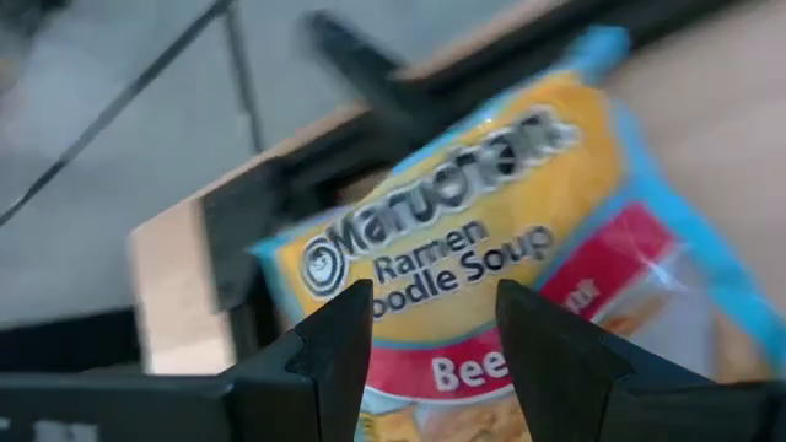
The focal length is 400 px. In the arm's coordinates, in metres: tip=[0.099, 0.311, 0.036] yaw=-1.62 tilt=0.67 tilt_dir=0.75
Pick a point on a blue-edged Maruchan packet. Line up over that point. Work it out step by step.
Blue-edged Maruchan packet: pixel (533, 201)
Where the gripper would land: (442, 293)
Offset right in the picture: about 0.026 m
Offset up in the picture: about 0.024 m
Picture right, in the arm's axes = (cos(yaw), sin(yaw)) = (cos(-1.62), sin(-1.62)) = (-0.049, -0.999)
Picture up, in the arm's axes = (-sin(yaw), cos(yaw)) = (0.999, -0.049)
Move = offset right * picture right + offset up * picture up = 0.026 * (-0.049, -0.999) + 0.024 * (0.999, -0.049) = (0.023, -0.027) m
New position = tip + move = (0.099, 0.311) + (0.023, -0.027) = (0.122, 0.284) m
Length of the move = sqrt(0.023^2 + (-0.027)^2) = 0.035 m
Lined up before the move (within 0.02 m)? 0.035 >= 0.02, so no
